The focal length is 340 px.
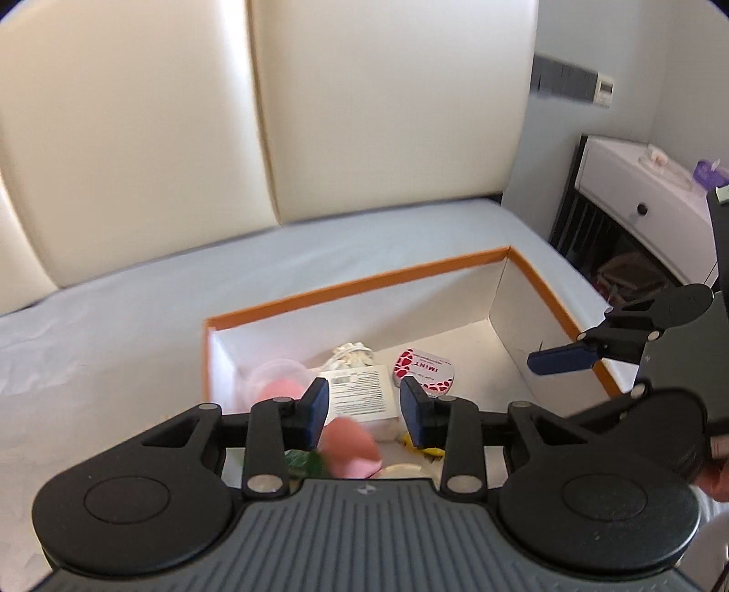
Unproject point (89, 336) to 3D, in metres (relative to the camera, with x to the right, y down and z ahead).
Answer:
(-0.441, 0.051, 0.407)

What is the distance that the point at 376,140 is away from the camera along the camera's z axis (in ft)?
1.615

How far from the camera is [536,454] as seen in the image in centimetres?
6.6

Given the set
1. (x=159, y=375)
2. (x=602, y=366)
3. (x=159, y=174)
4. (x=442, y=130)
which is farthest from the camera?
(x=442, y=130)

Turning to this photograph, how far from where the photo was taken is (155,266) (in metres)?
0.511

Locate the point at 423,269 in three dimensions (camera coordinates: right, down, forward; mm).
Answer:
(53, -34, 320)

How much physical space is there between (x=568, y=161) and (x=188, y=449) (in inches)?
38.83

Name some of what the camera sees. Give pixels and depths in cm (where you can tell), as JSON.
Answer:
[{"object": "nightstand", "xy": [638, 213], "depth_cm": 57.3}, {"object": "red-and-white mint tin", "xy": [423, 369], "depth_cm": 35.0}, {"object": "orange-rimmed white box", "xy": [364, 278]}]

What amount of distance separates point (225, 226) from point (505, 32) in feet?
1.881

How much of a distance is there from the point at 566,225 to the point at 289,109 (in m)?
0.841

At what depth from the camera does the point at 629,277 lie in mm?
864

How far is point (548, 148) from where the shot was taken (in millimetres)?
697

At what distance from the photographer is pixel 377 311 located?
0.347 meters

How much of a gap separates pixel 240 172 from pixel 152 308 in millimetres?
248

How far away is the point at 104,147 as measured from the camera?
0.349 meters

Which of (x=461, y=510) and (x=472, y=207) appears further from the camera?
(x=472, y=207)

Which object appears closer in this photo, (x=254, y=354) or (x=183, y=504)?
(x=183, y=504)

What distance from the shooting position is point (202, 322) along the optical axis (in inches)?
16.80
